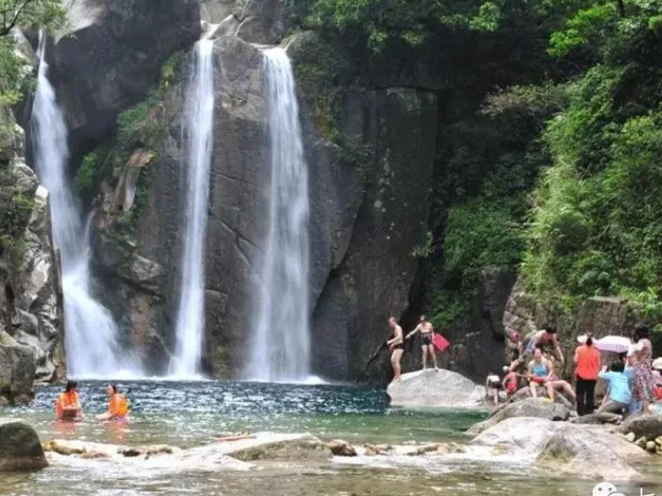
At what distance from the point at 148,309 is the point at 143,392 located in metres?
9.46

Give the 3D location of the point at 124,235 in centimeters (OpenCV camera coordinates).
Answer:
(-679, -42, 3154)

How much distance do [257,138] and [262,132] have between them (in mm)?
287

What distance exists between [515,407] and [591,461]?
193 inches

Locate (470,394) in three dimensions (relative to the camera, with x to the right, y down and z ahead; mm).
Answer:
(3060, 3222, 21203)

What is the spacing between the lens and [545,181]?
76.2 ft

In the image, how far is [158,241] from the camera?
104ft

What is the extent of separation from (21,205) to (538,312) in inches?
494

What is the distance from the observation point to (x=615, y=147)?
62.7 ft

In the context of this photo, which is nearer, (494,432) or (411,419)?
(494,432)

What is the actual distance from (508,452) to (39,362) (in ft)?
51.9

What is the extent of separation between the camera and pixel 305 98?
109 feet

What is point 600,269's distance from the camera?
1817cm

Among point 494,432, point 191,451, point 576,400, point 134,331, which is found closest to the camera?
point 191,451

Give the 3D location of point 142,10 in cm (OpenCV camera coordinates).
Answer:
(-644, -813, 3281)

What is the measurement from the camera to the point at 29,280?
81.6ft

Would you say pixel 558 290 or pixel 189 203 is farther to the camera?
pixel 189 203

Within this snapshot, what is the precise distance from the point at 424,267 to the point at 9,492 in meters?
25.3

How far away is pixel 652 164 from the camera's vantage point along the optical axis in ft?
56.2

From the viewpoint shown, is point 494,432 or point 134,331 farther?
point 134,331

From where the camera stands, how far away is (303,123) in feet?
109

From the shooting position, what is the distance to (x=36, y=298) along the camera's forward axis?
24954 millimetres

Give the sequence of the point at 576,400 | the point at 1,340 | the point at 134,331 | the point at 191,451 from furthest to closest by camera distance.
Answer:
the point at 134,331 → the point at 1,340 → the point at 576,400 → the point at 191,451
